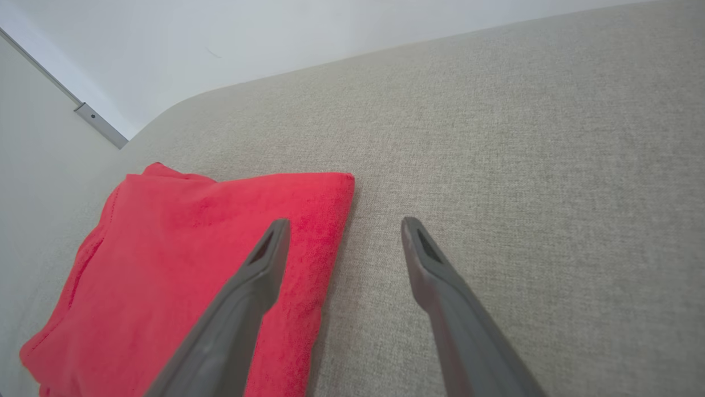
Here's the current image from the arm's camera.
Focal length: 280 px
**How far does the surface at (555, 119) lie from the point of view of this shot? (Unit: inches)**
It's roughly 6.0 inches from the lens.

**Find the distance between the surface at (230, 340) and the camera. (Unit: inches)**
The camera is 2.4 inches from the surface at (230, 340).

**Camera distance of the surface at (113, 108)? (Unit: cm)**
87.2 centimeters or so.

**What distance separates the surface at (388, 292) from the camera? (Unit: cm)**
Depth: 12.7 centimeters.

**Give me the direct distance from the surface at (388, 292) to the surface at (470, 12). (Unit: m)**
Estimated: 0.431 meters.

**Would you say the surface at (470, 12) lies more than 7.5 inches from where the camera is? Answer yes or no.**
Yes.

